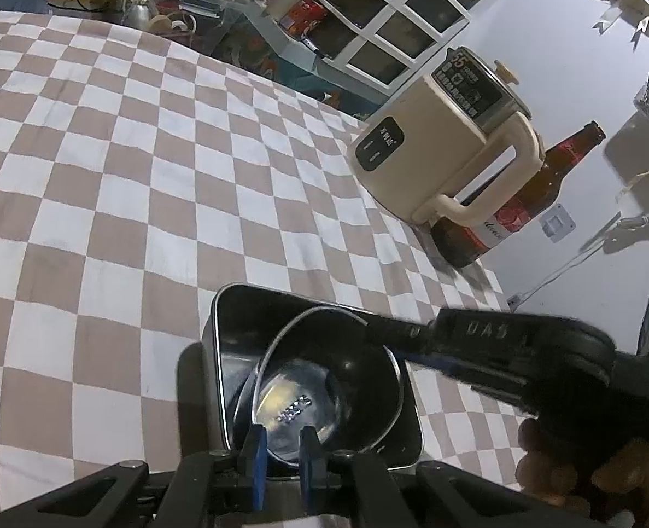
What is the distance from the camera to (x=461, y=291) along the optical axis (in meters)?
0.50

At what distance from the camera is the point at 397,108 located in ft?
1.54

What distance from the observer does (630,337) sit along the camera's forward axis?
0.54m

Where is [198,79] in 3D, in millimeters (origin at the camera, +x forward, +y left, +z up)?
(426, 137, 219)

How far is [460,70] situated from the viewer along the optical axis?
0.41m

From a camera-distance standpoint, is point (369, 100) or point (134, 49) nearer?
point (134, 49)

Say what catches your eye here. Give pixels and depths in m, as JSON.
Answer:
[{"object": "black square tin", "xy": [232, 324], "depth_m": 0.223}, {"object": "checked worktop", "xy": [123, 160], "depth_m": 0.283}]

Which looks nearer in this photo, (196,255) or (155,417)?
(155,417)

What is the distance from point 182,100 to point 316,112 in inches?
8.72

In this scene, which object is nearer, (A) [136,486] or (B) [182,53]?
(A) [136,486]

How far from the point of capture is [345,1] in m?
0.73

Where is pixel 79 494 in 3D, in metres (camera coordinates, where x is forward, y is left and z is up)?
(0.065, 0.052, -0.047)

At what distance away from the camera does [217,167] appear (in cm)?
34.5

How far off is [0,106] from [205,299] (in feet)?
0.79

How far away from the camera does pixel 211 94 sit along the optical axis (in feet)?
1.38

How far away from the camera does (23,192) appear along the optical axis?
8.38 inches

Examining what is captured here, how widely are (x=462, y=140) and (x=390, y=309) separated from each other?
214 millimetres

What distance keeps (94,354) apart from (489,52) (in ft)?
2.95
